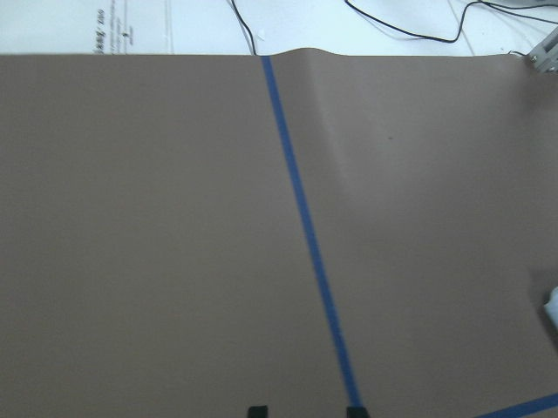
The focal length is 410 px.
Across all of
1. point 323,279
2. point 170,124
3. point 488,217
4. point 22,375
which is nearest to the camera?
point 22,375

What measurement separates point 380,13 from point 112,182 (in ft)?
1.779

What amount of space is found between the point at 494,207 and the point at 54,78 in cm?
47.0

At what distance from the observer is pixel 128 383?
1.000ft

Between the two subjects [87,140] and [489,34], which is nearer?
[87,140]

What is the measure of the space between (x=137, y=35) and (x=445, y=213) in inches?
18.03

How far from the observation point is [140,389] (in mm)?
305

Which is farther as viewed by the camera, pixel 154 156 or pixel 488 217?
pixel 488 217

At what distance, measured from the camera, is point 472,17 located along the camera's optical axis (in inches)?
28.54

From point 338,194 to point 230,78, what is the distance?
170mm

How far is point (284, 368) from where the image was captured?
331 mm

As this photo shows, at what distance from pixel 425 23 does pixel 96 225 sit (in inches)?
24.79

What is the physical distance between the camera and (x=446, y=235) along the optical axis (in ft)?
1.352

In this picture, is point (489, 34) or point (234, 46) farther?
point (489, 34)

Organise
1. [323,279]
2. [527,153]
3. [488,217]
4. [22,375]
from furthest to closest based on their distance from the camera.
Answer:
[527,153] > [488,217] > [323,279] > [22,375]

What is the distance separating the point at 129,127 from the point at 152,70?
0.242 ft

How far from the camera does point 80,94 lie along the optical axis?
1.282 feet

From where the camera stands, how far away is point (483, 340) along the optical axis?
0.375 meters

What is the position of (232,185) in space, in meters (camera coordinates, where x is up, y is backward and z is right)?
(0.024, -0.385, -0.045)

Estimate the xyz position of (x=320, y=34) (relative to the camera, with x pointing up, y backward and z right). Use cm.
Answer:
(27.6, -63.1, 6.4)

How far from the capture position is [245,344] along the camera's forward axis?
33.2 centimetres

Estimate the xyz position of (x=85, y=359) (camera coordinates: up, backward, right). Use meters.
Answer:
(-0.112, -0.305, -0.146)

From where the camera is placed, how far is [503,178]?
18.02 inches
